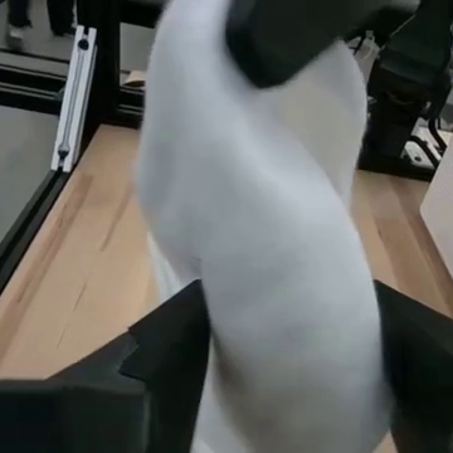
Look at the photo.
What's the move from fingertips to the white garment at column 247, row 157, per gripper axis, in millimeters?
10 to the left, then 43 up, then 30 back
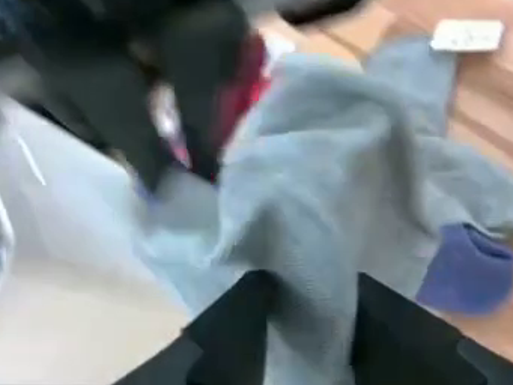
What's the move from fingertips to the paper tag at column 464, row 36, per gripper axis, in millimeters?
148 to the right, then 52 up, then 312 forward
